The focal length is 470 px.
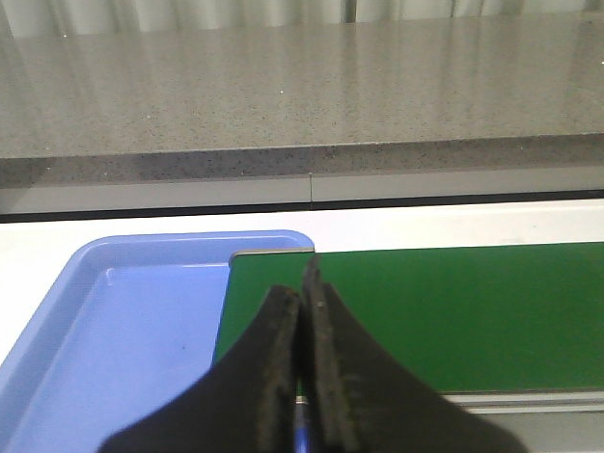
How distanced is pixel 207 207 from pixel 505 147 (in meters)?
0.370

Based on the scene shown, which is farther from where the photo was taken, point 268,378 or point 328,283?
point 328,283

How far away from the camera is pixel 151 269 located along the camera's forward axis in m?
0.527

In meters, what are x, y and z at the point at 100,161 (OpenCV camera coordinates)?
(-0.238, -0.077, 0.562)

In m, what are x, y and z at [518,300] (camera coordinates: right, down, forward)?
(0.170, 0.058, 0.380)

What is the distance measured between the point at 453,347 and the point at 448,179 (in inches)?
11.55

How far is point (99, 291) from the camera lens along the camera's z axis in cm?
50.4

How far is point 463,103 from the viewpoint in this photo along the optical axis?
25.39 inches

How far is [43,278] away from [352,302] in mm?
349

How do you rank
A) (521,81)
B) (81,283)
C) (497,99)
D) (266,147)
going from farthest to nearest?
(521,81) → (497,99) → (266,147) → (81,283)

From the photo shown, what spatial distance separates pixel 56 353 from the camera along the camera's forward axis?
17.15 inches

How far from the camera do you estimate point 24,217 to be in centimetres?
61.0

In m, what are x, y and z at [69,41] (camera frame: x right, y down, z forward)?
(-0.483, -0.385, 0.984)

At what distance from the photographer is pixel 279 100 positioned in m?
0.678

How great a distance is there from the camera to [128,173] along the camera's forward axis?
1.878 feet

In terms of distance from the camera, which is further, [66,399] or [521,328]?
[66,399]

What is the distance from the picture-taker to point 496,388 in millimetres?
319

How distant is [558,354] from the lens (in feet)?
1.108

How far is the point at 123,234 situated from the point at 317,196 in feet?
0.769

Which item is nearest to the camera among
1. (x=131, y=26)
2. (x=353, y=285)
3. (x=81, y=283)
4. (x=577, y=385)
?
(x=577, y=385)

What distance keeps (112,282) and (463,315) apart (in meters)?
0.356

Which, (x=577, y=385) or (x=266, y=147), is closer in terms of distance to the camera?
(x=577, y=385)

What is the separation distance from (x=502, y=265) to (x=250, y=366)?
1.253 feet
